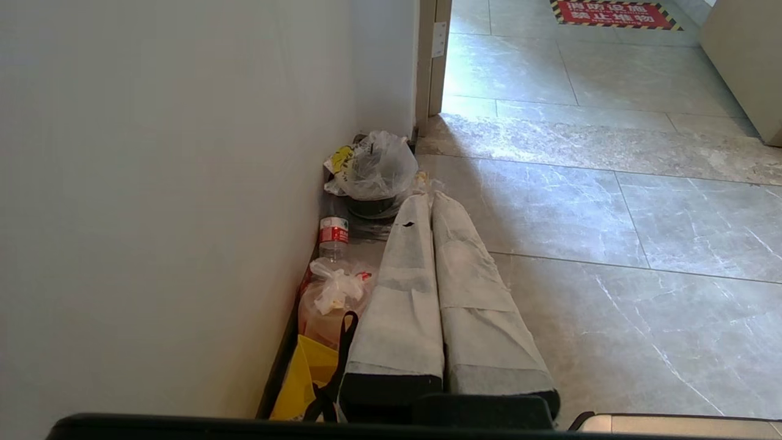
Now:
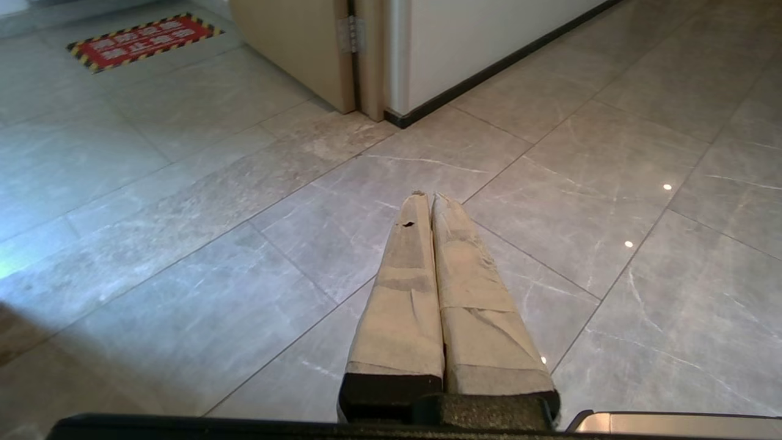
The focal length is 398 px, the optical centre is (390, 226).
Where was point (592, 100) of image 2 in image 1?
out of view
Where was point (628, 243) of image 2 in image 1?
out of view
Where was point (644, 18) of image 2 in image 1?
out of view
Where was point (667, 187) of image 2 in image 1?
out of view
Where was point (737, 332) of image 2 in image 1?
out of view
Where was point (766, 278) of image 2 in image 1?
out of view
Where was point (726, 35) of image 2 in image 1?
out of view
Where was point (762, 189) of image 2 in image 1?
out of view
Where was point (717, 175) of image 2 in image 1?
out of view
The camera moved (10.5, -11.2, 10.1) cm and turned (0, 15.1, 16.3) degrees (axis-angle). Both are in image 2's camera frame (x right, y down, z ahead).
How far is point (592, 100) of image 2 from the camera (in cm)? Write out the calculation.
Same point in image 1: out of view, so can't triangulate
Estimated depth: about 149.0 cm
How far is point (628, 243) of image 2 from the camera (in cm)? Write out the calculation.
Same point in image 1: out of view, so can't triangulate
Estimated depth: about 100.6 cm
